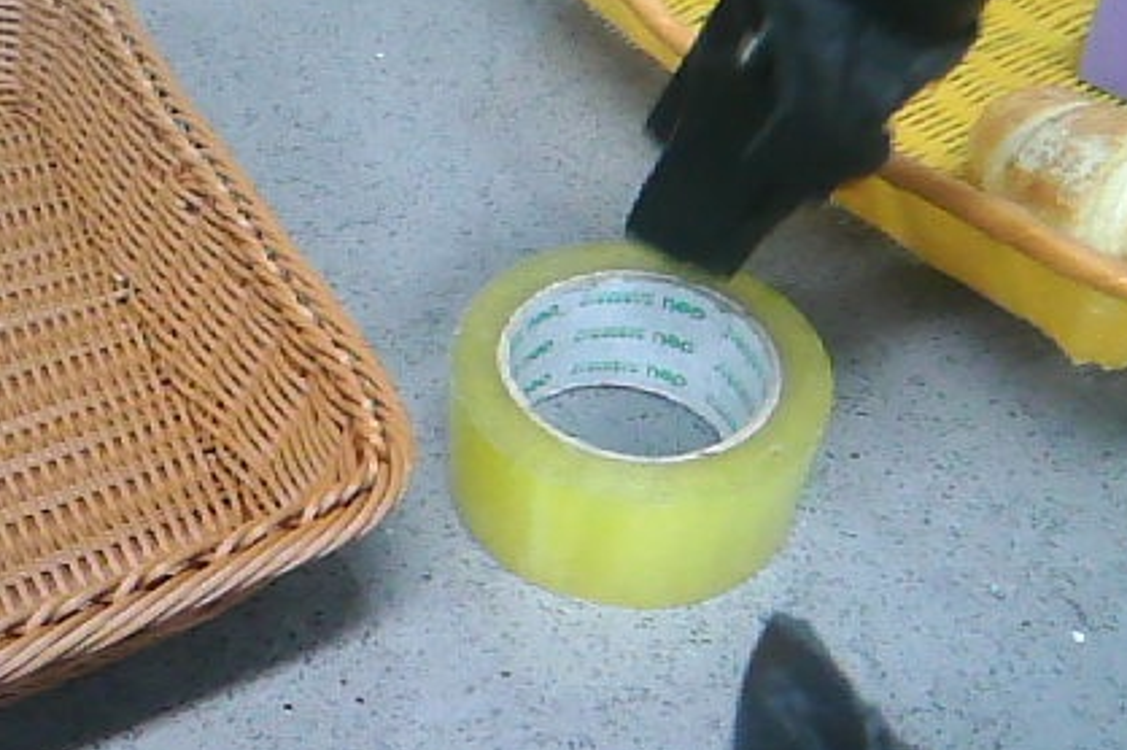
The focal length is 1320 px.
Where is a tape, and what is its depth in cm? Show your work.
Position in the image: (591, 522)
Opposite edges: (453, 373), (801, 480)
Span in pixels = sqrt((801 - 453)**2 + (480 - 373)**2) = 364 px
Actual span ~ 10.1 cm
Depth = focal length * actual span / span in pixels = 1320 * 10.1 / 364 = 36.6 cm
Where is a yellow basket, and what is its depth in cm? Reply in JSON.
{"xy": [1090, 300], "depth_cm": 39.1}
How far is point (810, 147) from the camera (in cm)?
30.9
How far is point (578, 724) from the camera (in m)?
0.360
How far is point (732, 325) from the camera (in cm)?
40.4
